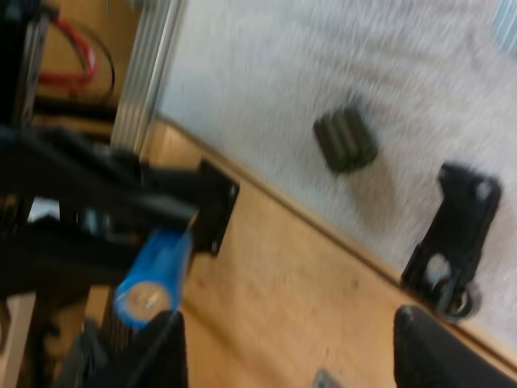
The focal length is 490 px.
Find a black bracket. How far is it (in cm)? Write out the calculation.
Location: (455, 238)
Opposite edges: (433, 307), (477, 174)
Size in pixels = √((477 - 433)² + (307 - 174)²) = 140 px
Actual size ≈ 9.1 cm
Distance from the camera = focal length × actual size / size in pixels = 490 × 9.1 / 140 = 31.9 cm
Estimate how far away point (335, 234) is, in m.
0.415
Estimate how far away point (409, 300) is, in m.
0.359
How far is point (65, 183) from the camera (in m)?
0.186
